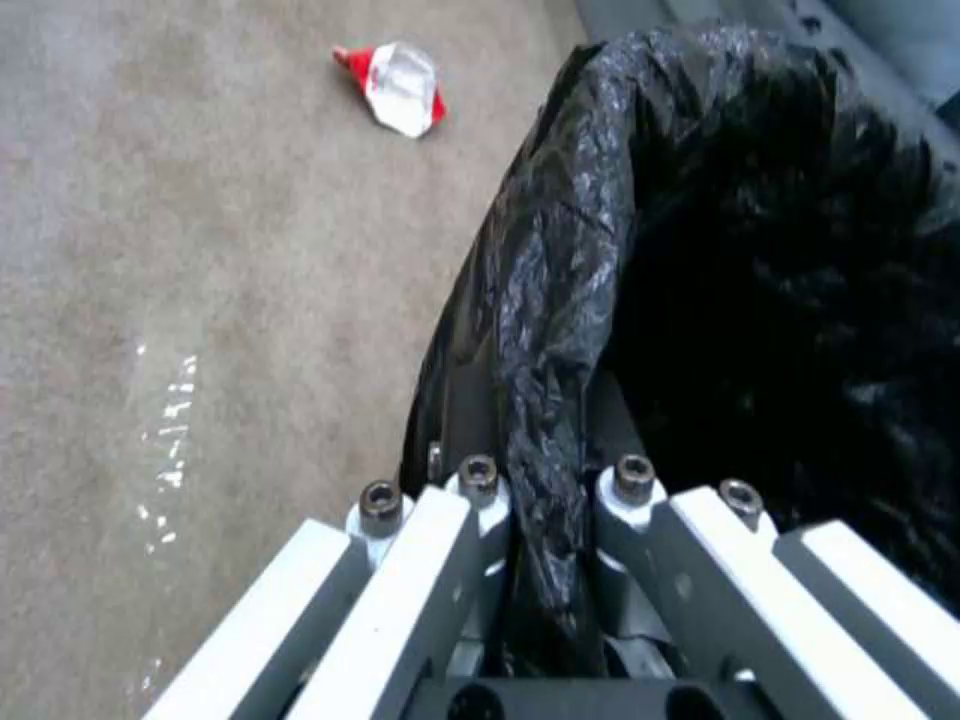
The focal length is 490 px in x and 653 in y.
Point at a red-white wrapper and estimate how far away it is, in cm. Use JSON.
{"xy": [395, 73], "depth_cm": 66.0}
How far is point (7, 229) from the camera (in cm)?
39.0
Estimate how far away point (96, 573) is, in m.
0.320
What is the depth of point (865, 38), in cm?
101.0
